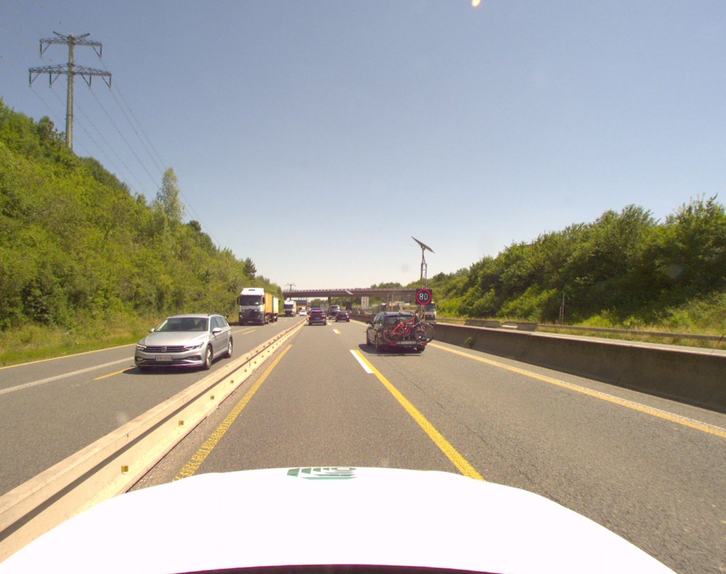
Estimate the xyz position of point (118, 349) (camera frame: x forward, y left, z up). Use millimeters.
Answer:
(16329, 10083, -2538)

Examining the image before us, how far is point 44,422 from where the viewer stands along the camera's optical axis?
5.37 meters

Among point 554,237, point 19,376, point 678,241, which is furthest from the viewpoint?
point 554,237

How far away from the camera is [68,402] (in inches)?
259

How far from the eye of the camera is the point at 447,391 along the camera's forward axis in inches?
310

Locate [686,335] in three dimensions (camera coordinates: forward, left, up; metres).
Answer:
(30.30, -20.92, -3.22)

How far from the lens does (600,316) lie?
43.8 metres

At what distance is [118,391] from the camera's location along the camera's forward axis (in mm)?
7473

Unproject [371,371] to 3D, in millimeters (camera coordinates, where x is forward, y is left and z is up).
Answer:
(10430, -154, -2050)

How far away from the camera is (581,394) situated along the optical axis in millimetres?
7739

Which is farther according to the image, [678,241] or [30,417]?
[678,241]

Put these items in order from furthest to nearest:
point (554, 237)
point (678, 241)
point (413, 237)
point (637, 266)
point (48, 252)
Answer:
1. point (554, 237)
2. point (637, 266)
3. point (678, 241)
4. point (413, 237)
5. point (48, 252)

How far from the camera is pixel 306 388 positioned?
8.14m

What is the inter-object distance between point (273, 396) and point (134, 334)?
19596mm

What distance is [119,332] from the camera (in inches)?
882

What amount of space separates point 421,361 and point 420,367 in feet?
3.40

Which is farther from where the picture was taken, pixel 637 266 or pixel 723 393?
pixel 637 266

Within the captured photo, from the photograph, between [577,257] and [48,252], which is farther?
[577,257]

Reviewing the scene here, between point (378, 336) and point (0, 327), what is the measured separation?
48.7 ft

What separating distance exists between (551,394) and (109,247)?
30413mm

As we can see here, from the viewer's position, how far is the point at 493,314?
72.1 meters

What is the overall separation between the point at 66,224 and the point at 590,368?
24.9m

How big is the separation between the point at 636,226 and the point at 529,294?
734 inches
